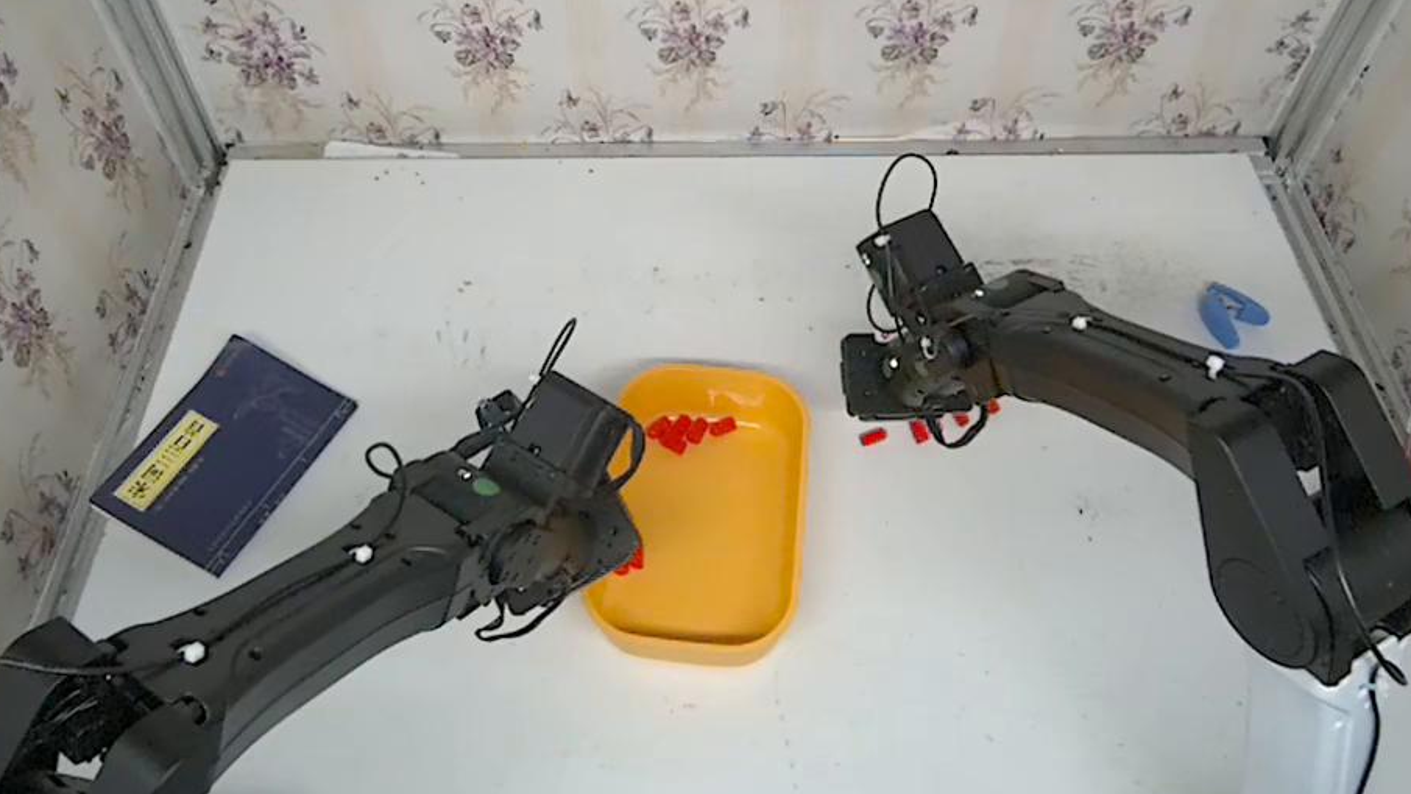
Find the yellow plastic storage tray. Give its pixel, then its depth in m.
(722, 579), 0.912 m
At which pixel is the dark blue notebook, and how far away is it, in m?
(234, 451), 0.982 m
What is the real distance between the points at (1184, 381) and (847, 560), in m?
0.42
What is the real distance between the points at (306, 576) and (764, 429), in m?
0.52
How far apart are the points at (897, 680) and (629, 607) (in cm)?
21.6
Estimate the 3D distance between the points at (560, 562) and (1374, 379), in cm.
82.7
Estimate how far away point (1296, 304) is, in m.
1.11
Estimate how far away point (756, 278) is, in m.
1.12
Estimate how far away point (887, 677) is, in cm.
87.2
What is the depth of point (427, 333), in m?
1.08
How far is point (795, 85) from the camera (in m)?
1.22
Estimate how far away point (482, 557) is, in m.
0.60
